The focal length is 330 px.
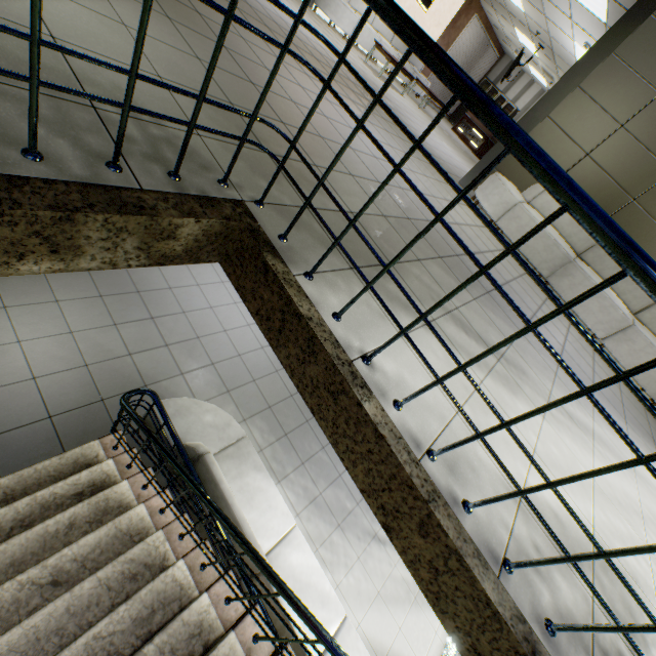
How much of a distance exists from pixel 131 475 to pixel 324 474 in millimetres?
2740

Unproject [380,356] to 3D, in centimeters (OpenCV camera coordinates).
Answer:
(26, 14, 163)

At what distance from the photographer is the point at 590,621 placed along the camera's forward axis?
143cm

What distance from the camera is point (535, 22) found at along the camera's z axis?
354 inches

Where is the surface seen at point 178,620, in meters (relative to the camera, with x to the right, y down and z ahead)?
(-1.07, 2.10, 2.35)

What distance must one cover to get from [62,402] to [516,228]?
674cm

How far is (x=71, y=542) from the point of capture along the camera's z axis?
275cm

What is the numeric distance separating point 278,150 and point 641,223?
19.3 feet

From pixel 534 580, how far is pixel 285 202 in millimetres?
2199

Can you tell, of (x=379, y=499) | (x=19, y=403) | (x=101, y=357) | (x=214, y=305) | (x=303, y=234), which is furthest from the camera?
(x=214, y=305)

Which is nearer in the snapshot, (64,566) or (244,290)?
(244,290)

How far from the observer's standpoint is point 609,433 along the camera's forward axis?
3.10 m

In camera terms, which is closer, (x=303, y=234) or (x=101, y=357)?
(x=303, y=234)

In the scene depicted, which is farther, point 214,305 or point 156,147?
point 214,305

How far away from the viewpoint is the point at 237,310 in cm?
600

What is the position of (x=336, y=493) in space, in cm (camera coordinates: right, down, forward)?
(13, 256, 507)

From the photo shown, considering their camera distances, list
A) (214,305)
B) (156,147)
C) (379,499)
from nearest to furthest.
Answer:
(379,499)
(156,147)
(214,305)

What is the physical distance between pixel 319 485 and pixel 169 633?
287 cm

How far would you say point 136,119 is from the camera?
1562mm

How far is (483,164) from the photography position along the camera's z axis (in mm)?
6176

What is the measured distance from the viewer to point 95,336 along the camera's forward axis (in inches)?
169

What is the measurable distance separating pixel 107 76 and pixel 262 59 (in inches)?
93.0

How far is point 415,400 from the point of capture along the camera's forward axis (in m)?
1.60
